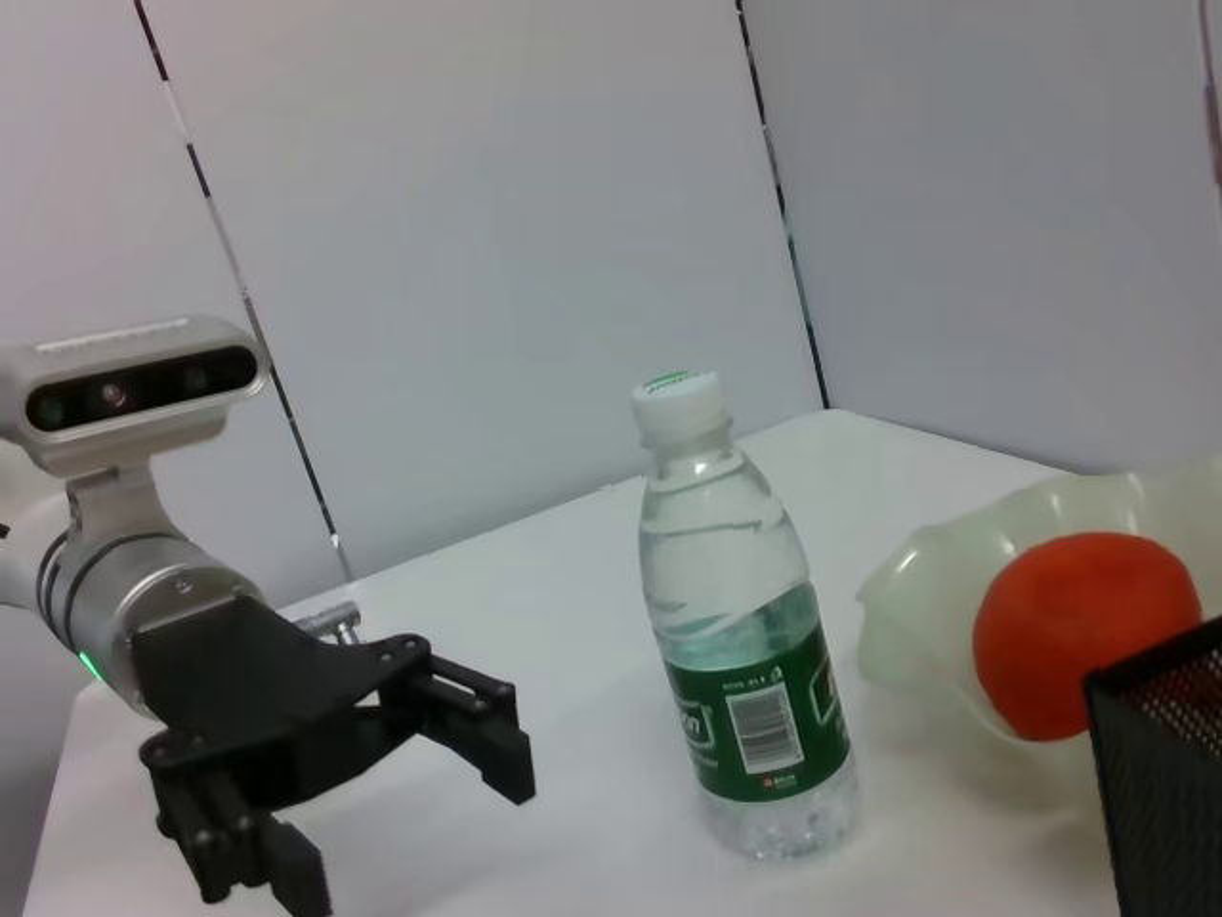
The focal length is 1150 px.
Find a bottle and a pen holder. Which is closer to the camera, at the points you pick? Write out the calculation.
Bottle: pixel (732, 602), depth ≈ 38.9 cm
Pen holder: pixel (1156, 705), depth ≈ 29.2 cm
Comparison: 29.2 < 38.9
Closer: pen holder
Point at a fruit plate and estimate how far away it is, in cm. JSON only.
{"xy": [923, 597], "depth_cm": 50.1}
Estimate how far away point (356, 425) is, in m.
0.848
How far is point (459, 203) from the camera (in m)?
0.834
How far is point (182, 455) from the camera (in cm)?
81.6
